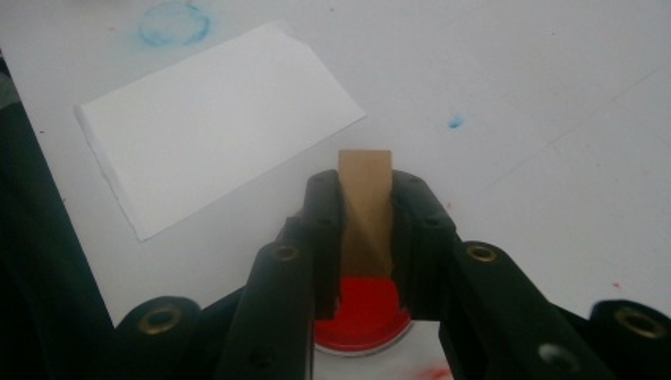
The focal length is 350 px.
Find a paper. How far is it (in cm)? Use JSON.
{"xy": [201, 125], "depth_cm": 21.2}
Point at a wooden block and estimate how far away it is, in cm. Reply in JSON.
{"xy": [364, 205], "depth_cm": 9.8}
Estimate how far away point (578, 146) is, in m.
0.228
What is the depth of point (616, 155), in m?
0.227
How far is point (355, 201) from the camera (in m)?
0.098
